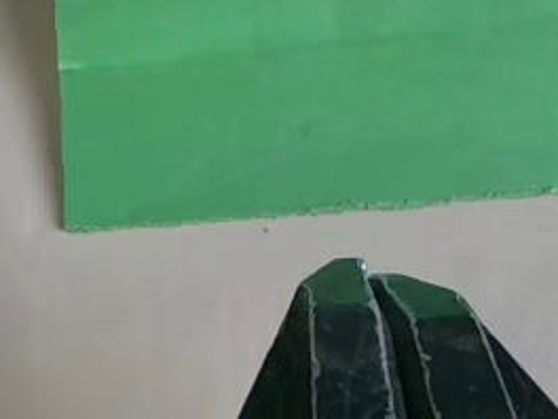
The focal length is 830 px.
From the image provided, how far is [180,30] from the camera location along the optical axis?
16.5 centimetres

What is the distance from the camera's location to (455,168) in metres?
0.15

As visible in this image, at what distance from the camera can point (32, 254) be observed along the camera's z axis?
0.14m

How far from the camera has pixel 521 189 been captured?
155 mm

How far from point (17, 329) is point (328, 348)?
7.7 cm

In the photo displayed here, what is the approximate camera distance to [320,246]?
0.15 m

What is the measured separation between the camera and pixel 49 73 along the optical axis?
0.16 m

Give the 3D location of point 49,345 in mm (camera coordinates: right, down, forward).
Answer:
(-36, 22, 133)

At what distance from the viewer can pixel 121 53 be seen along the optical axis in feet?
0.53

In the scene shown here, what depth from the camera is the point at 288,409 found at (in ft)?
0.22

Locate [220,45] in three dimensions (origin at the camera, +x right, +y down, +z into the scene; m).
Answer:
(-0.011, -0.032, 0.164)

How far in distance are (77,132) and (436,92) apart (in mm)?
69

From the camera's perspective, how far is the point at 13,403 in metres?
0.13

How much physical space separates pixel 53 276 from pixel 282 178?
4.3cm

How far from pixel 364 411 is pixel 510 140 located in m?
0.10

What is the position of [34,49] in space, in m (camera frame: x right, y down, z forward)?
(-0.048, -0.032, 0.166)

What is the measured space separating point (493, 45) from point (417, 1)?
1.8 centimetres
